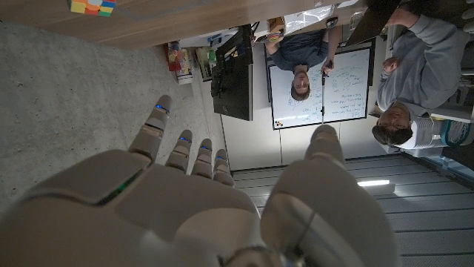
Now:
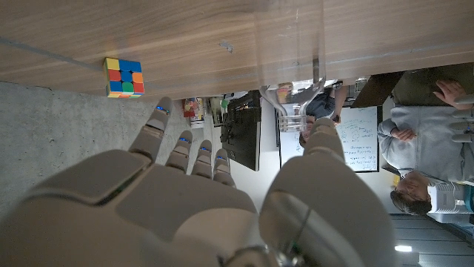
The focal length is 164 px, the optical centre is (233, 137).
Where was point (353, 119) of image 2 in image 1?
[345, 66]
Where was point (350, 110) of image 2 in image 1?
[343, 57]
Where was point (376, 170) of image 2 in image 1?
[364, 116]
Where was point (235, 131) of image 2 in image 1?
[226, 84]
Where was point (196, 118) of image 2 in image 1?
[183, 72]
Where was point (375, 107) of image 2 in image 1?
[367, 51]
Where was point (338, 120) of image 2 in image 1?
[331, 66]
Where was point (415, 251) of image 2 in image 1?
[392, 183]
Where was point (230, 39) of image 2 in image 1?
out of view
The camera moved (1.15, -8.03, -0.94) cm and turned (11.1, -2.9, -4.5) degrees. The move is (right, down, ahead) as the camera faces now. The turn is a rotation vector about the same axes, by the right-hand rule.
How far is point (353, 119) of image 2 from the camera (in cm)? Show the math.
Match in image 1: (345, 66)
Lens distortion: small, but non-square pixels can throw off triangulation
Depth by eye ≈ 201.0 cm
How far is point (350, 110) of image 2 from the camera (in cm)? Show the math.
Match in image 1: (343, 57)
Lens distortion: small, but non-square pixels can throw off triangulation
Depth by eye ≈ 200.8 cm
